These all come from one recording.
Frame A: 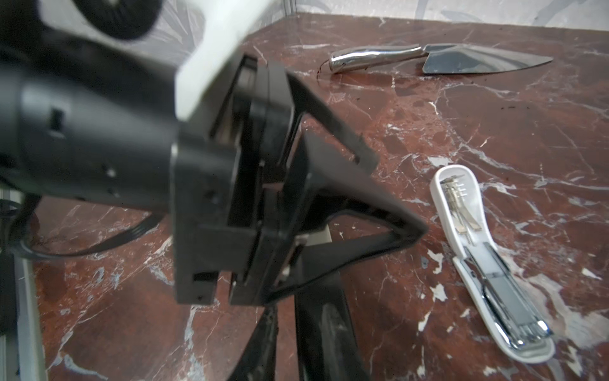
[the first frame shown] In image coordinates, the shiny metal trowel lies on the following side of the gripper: right.
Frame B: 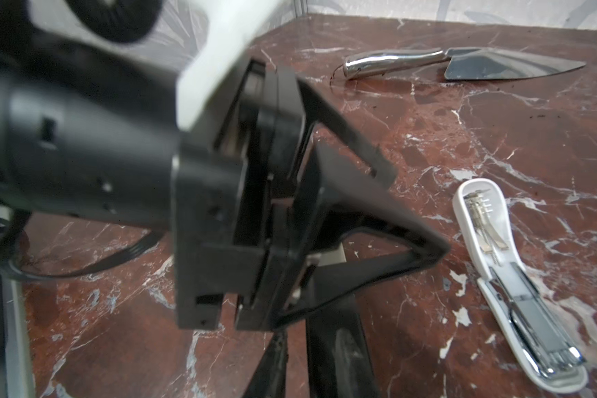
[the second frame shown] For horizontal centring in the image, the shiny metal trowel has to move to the left.
